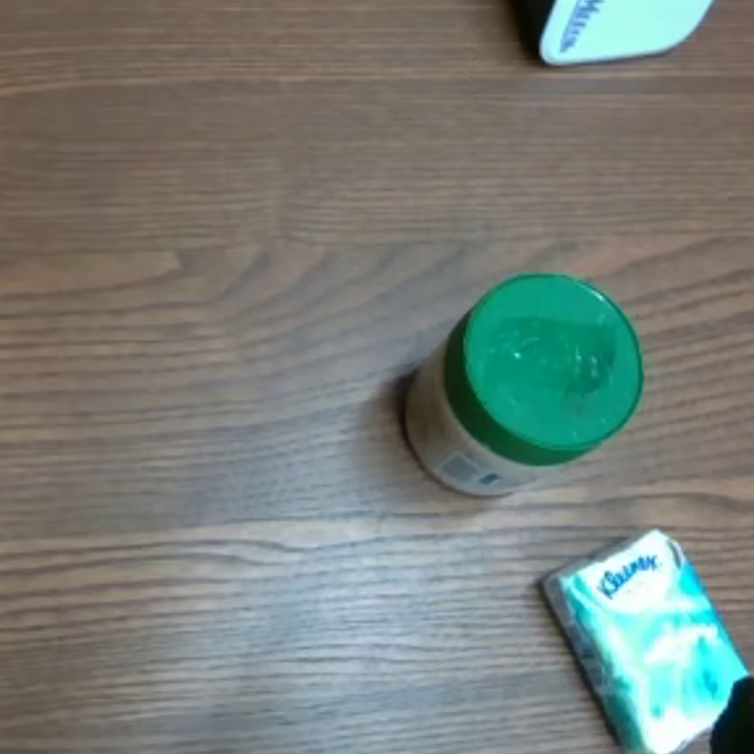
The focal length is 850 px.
Ignore everything else; how wide is the teal packet?
a. 106 mm
b. 30 mm
c. 16 mm
d. 56 mm
d
What is the distance between the camera and the teal packet?
a. 889 mm
b. 536 mm
c. 323 mm
d. 195 mm
c
